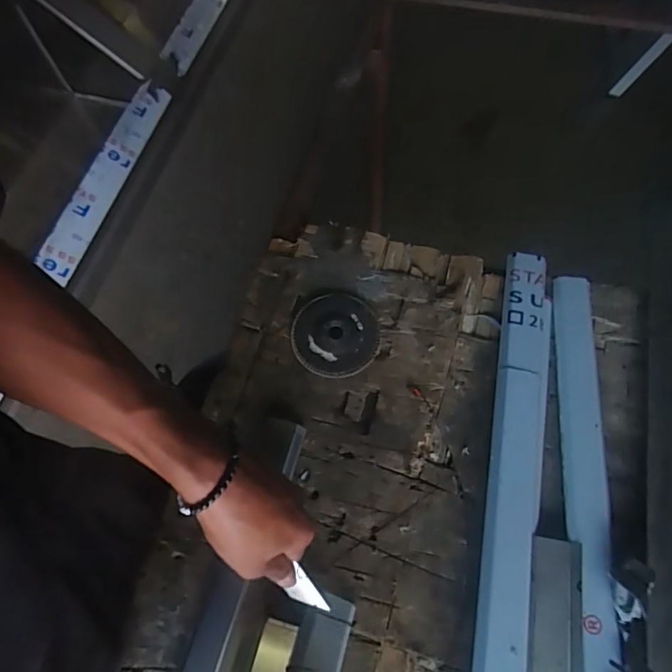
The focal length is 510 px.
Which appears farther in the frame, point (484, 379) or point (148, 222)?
point (148, 222)

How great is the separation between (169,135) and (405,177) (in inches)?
35.80

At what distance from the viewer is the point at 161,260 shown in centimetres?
165.0

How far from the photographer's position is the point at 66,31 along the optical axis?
5.559ft

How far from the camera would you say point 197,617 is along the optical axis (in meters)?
0.45

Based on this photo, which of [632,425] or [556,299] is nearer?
[632,425]

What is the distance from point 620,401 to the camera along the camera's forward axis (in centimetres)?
51.0

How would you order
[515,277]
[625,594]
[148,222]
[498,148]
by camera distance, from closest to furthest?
[625,594]
[515,277]
[148,222]
[498,148]

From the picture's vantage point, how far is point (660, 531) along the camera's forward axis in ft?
1.46

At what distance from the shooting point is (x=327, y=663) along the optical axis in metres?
0.40

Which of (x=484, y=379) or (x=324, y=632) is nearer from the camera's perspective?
(x=324, y=632)

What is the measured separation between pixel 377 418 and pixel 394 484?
2.63 inches

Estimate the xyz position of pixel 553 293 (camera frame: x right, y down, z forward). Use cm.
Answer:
(23.8, -4.6, 55.7)

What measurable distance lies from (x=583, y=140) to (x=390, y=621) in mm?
1914

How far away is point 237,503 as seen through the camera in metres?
0.34

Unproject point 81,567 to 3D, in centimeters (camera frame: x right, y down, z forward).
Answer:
(-17.6, 16.0, 35.0)

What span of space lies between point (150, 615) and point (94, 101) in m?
2.05

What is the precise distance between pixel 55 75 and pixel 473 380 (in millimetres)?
2085

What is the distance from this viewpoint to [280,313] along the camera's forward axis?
56.7cm

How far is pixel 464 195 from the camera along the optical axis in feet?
6.77

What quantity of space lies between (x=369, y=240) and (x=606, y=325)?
0.27 m

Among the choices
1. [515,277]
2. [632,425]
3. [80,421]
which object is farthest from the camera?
[515,277]

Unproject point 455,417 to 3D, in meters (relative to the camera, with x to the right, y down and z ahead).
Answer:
(0.120, 0.082, 0.511)
